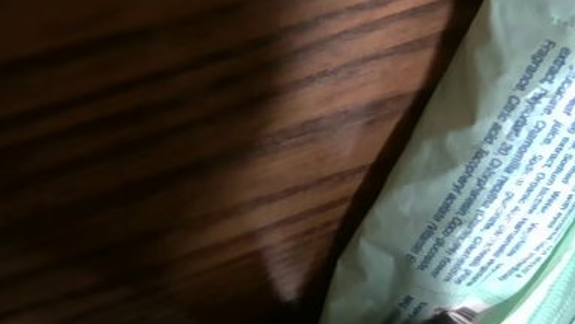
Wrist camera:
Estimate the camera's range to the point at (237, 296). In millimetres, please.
89 millimetres or so.
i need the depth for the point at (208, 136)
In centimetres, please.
The point at (208, 136) sits about 7.4 centimetres away.
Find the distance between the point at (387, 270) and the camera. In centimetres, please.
I'd estimate 8.2 centimetres.
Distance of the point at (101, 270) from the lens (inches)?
That's 3.1 inches.
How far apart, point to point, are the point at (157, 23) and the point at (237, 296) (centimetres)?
4.9 centimetres or so.
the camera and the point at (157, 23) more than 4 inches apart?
no
